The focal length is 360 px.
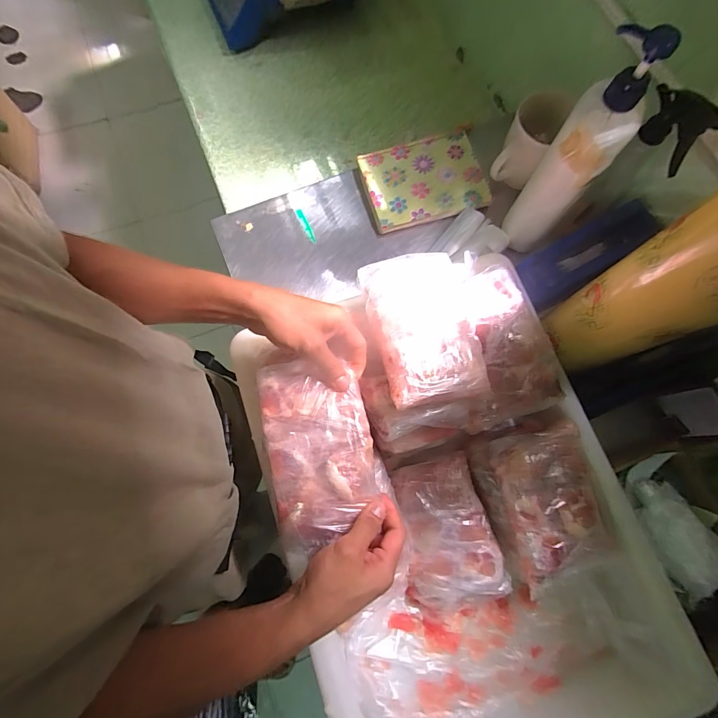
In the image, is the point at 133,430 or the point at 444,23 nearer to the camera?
the point at 133,430

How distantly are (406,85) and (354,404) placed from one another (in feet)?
2.356

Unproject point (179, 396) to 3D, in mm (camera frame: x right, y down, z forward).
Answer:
(-179, 37, 361)

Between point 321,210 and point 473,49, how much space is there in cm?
52.5

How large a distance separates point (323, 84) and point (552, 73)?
47.0 cm

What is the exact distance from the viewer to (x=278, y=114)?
2.379 ft

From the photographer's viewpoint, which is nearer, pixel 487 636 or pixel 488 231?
pixel 487 636

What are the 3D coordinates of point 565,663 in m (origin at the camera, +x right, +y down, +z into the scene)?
(0.262, 0.386, 0.459)

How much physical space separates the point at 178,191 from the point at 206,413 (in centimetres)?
165.0

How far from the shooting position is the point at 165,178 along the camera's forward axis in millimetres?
1675

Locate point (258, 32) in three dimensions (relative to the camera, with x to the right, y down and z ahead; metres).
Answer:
(-0.213, -0.695, 0.771)

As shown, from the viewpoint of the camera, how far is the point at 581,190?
1.534 ft

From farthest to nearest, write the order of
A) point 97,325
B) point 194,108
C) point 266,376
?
1. point 194,108
2. point 266,376
3. point 97,325

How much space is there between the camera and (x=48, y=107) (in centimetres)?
171.2

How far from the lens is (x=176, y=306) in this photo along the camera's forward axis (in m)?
0.357

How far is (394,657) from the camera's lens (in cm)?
45.4

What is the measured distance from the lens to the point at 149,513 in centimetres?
28.4

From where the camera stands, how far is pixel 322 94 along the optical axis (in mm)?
752

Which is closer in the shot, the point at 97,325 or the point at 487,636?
the point at 97,325

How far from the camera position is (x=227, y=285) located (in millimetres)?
359

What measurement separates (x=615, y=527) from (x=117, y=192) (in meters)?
2.106

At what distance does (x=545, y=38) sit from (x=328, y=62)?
430mm

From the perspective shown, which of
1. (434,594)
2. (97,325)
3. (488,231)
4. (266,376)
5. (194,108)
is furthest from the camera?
(194,108)
